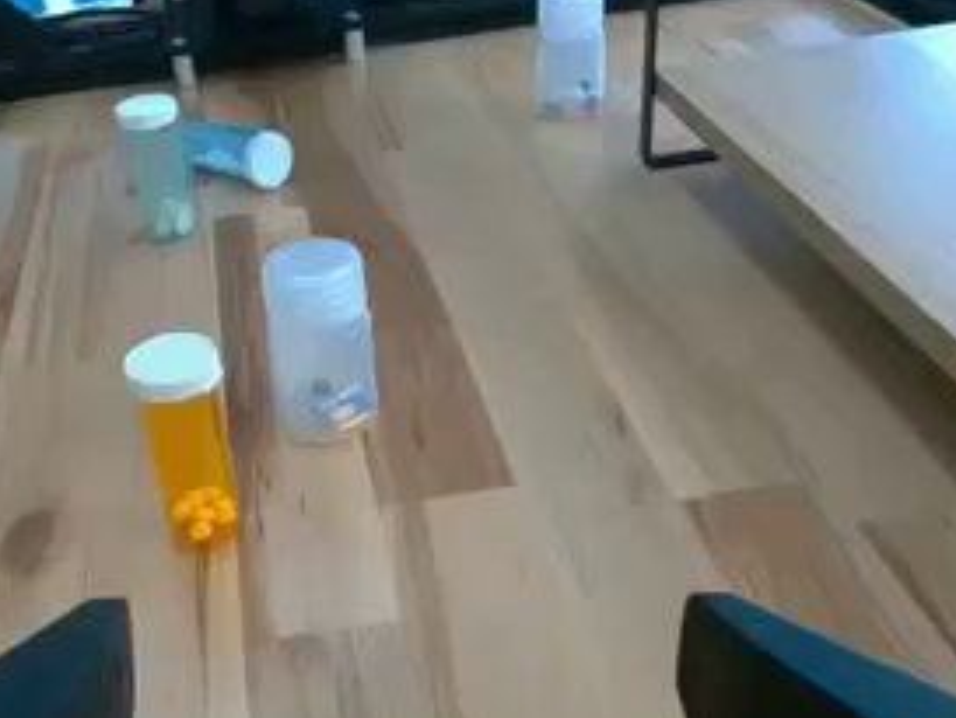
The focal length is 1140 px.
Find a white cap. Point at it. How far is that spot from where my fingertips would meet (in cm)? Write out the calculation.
Where the fingertips would meet: at (426, 641), depth ≈ 10.9 cm
White cap: at (173, 369), depth ≈ 31.4 cm
Forward = object depth - fingertip depth = 31.4 - 10.9 = 20.5 cm
Right of the fingertips ≈ -5.0 cm
Down from the fingertips ≈ -4.0 cm
Distance = √(forward² + right² + down²) = √(20.5² + (-5.0)² + (-4.0)²) = 21.5 cm
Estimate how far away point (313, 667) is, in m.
0.301
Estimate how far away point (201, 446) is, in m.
0.322
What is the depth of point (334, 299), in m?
0.350
